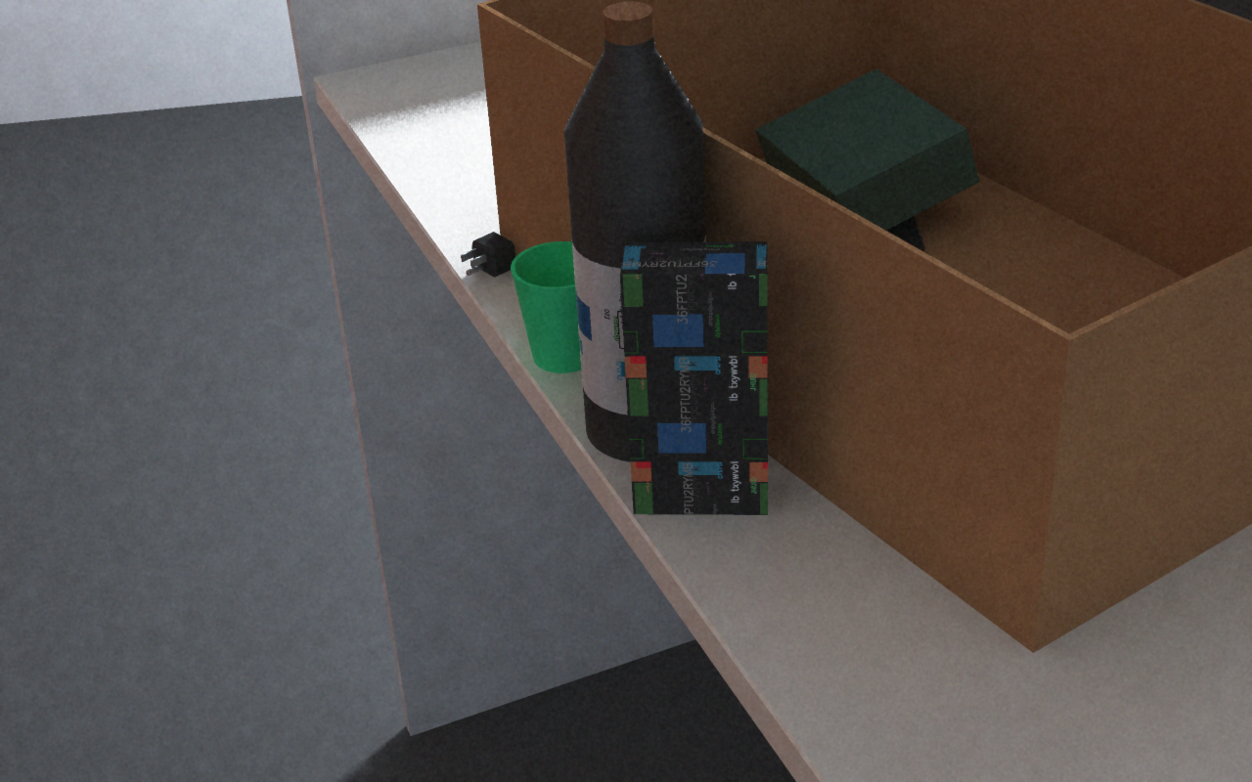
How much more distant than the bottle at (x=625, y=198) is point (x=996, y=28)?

From the camera, point (x=996, y=28) is more distant than the bottle at (x=625, y=198) by 0.35 m.

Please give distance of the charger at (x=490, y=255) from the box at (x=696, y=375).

A string stretched from the charger at (x=490, y=255) to the box at (x=696, y=375) would measure 0.36 m.

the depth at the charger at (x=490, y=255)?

The depth at the charger at (x=490, y=255) is 1.41 m.

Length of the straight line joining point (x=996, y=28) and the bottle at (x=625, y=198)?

The bottle at (x=625, y=198) lies at a distance from point (x=996, y=28) of about 0.50 m.

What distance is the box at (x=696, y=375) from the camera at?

The distance from the camera to the box at (x=696, y=375) comes out to 1.09 m.

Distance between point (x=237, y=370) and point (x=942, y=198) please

The distance from point (x=237, y=370) to point (x=942, y=198) is 1.86 m.

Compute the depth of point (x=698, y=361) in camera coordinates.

Point (x=698, y=361) lies at roughly 1.09 m from the camera.

